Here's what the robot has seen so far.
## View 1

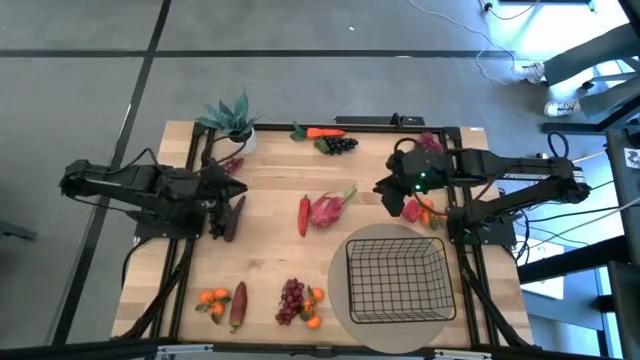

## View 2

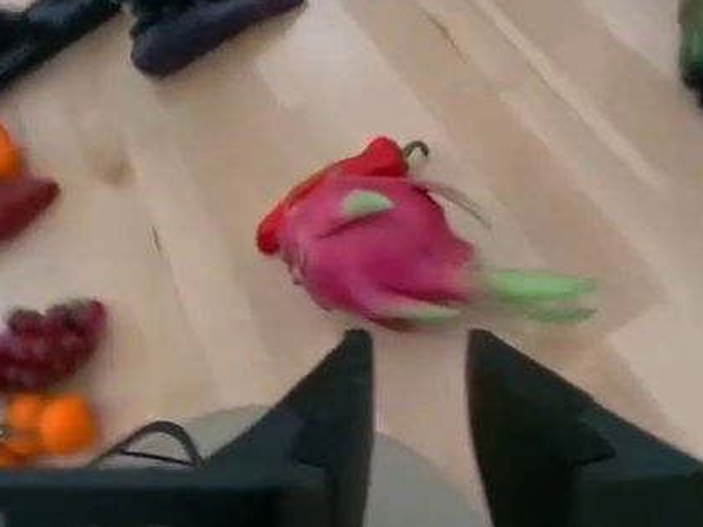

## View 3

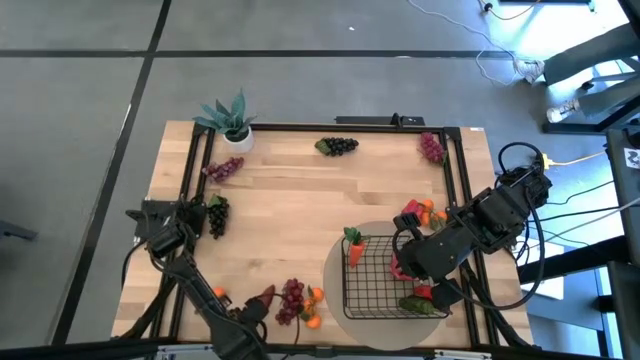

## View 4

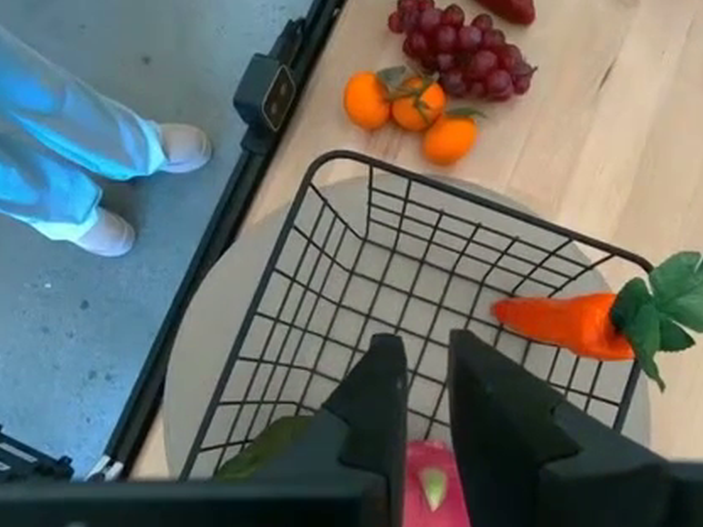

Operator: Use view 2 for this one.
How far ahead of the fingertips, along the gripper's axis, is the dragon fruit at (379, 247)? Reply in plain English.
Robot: Depth-wise, along the approach, the dragon fruit at (379, 247) lies in front of the fingers by 20 centimeters.
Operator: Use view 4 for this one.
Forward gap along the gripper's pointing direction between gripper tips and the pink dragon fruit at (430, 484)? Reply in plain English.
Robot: Along the tool axis, the pink dragon fruit at (430, 484) sits beyond the tool tip by 17 centimeters.
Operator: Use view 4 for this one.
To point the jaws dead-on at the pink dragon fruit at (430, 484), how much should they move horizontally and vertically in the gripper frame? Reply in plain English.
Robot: In the wrist camera view, aligning the jaws with the pink dragon fruit at (430, 484) takes a move of 3 centimeters right and 18 centimeters down.
